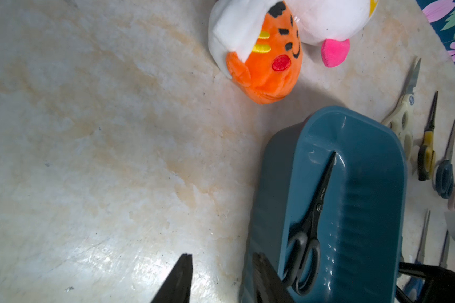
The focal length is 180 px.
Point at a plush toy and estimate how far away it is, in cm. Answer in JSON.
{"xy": [254, 35], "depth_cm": 13.2}
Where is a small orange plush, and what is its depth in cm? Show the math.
Pixel: (266, 76)
Edges: (241, 89), (298, 31)
Size in the image = √((298 - 241)² + (89 - 31)²) = 81 px
Physical size ≈ 6.6 cm
Distance = focal length · physical size / size in the image = 180 · 6.6 / 81 = 14.7 cm
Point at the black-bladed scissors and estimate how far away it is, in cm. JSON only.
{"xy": [305, 237], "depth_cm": 21.4}
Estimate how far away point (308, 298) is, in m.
0.228
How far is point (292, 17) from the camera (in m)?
0.152
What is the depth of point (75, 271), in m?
0.141
